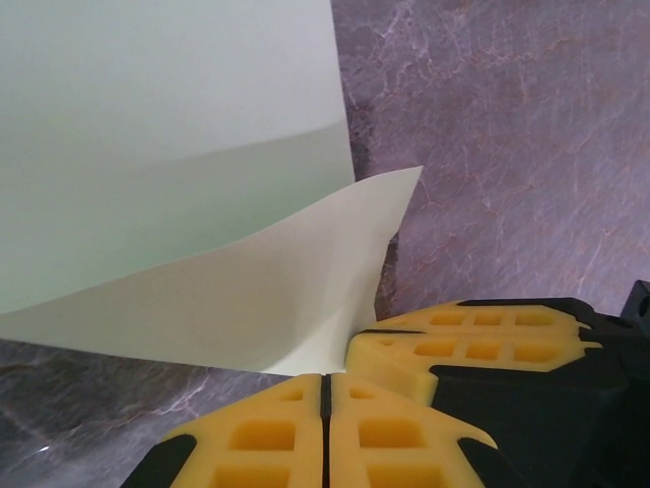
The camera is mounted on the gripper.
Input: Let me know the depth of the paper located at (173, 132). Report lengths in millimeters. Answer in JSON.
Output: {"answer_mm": 81}
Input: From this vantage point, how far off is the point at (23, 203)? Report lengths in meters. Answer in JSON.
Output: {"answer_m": 0.068}
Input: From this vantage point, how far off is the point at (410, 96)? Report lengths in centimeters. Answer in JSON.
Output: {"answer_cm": 12.0}
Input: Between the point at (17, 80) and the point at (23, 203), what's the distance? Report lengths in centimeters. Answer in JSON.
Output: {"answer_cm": 2.0}
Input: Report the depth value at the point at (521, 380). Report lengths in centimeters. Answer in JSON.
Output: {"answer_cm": 8.6}
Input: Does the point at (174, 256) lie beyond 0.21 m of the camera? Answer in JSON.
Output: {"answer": false}
